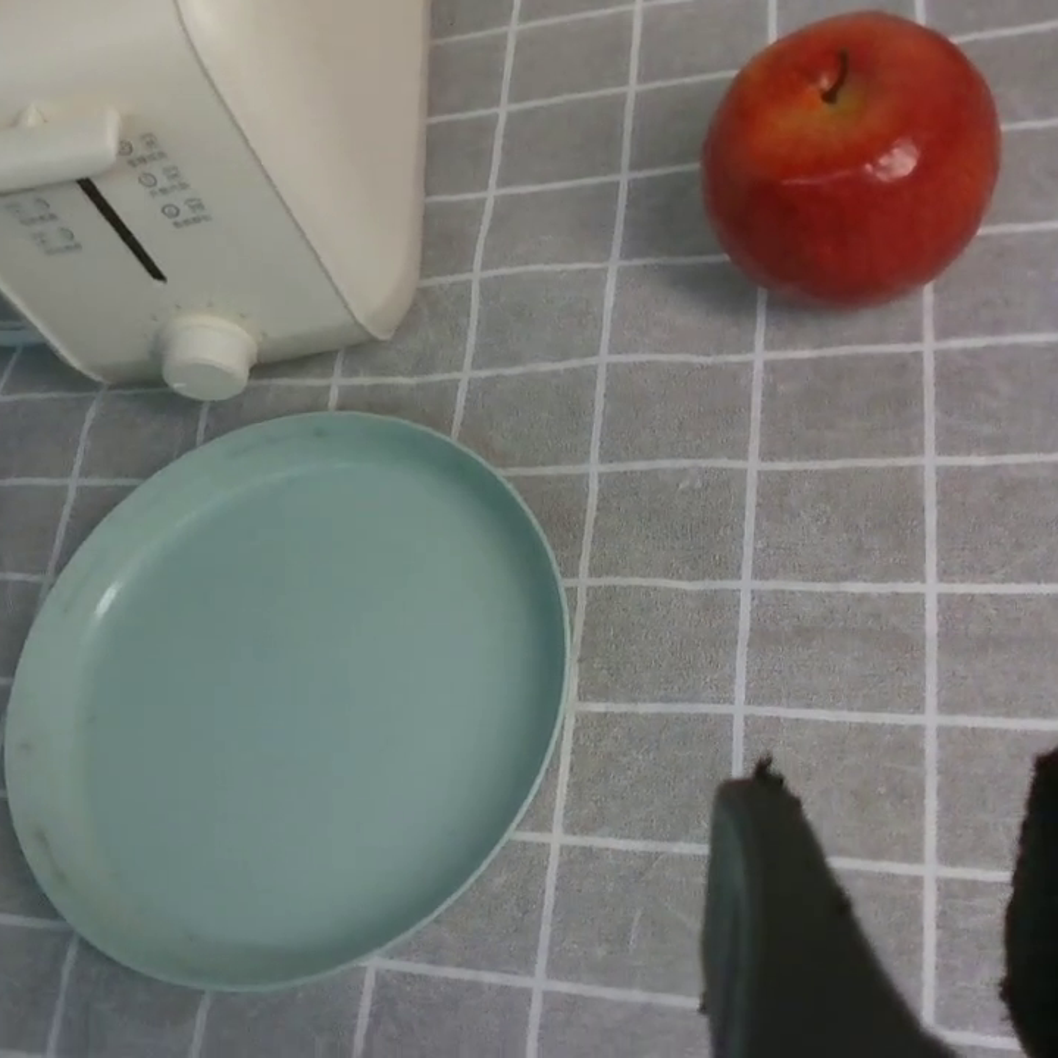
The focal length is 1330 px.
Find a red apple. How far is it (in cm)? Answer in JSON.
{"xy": [855, 130], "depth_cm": 35.3}
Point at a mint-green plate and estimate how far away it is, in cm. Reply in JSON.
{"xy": [287, 695], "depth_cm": 41.9}
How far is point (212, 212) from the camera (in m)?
0.385
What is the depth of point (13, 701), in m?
0.441
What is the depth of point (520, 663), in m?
0.393
